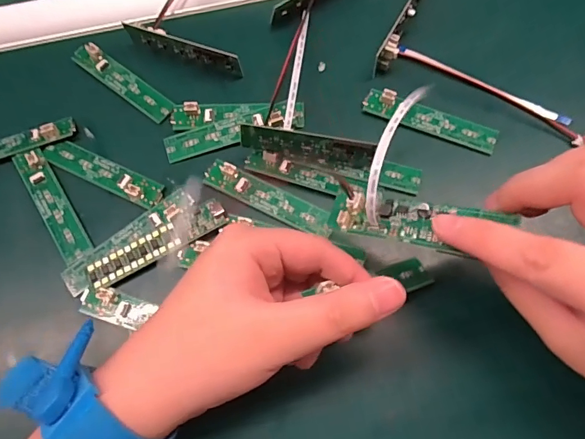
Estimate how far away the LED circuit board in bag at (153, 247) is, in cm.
25.1
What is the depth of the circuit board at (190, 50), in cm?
28.8
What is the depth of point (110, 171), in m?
0.264
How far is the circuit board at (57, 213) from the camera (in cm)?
26.3
